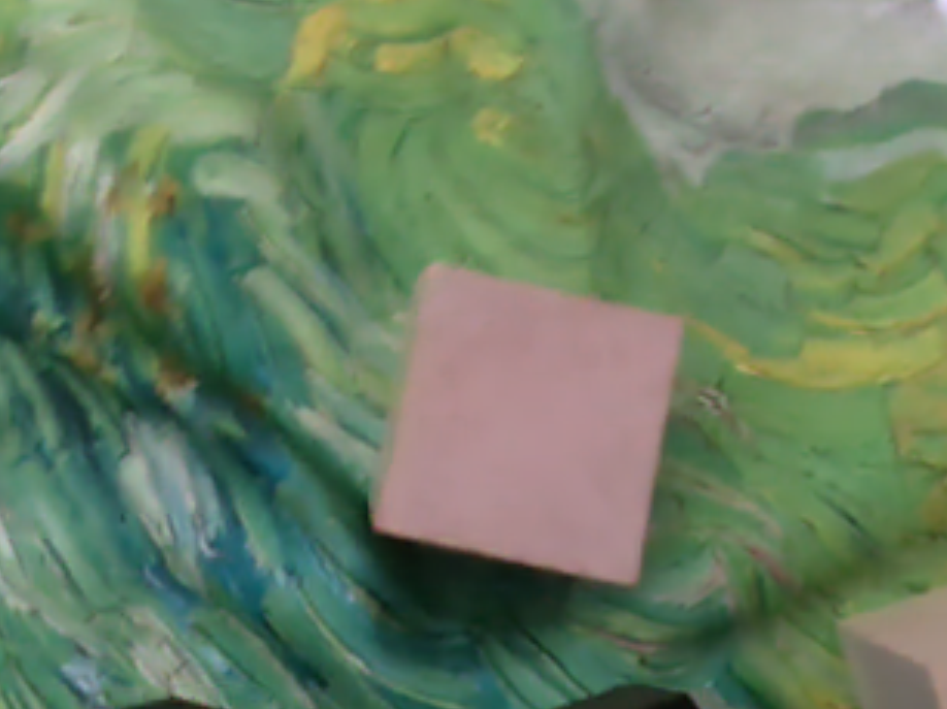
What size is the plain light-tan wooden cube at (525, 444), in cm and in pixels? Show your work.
Actual size ≈ 5.7 cm
Opposite edges: (503, 558), (555, 294)
Apparent size = sqrt((555 - 503)^2 + (558 - 294)^2) = 269 px
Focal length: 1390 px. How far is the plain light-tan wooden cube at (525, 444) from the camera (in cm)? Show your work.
Depth = focal length * actual size / apparent size = 1390 * 5.7 / 269 = 29.5 cm
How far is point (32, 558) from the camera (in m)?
0.35
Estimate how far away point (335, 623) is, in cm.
33.9
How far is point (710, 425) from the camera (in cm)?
36.1
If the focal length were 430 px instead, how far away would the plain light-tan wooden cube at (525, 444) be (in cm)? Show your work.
Depth = focal length * actual size / apparent size = 430 * 5.7 / 269 = 9.1 cm
